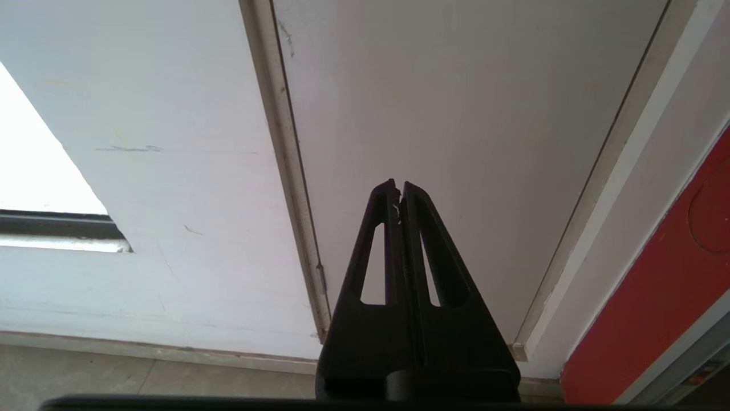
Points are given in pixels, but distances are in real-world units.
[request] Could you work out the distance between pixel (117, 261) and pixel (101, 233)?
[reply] ~77 mm
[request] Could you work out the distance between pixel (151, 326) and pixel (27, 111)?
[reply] ~664 mm
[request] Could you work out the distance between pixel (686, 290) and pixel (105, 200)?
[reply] ~1042 mm
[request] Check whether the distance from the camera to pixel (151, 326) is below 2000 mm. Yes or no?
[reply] Yes
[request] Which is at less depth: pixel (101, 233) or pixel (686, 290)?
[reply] Pixel (686, 290)
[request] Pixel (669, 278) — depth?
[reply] ~596 mm
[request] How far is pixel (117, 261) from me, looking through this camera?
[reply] ~898 mm
